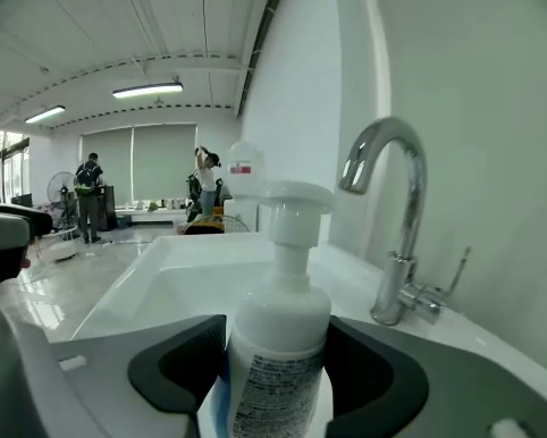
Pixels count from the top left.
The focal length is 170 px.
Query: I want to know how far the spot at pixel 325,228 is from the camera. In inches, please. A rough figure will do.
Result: The camera is 19 inches from the spot at pixel 325,228.
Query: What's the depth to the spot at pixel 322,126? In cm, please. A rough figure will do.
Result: 49 centimeters, roughly.
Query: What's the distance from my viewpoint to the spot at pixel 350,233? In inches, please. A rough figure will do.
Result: I'd estimate 19 inches.
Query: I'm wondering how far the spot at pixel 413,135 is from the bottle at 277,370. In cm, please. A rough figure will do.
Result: ~22 centimeters
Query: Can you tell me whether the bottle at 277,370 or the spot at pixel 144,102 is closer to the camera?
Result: Going with the bottle at 277,370.
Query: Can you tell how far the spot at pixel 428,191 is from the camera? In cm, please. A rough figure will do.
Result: Its depth is about 32 centimeters.
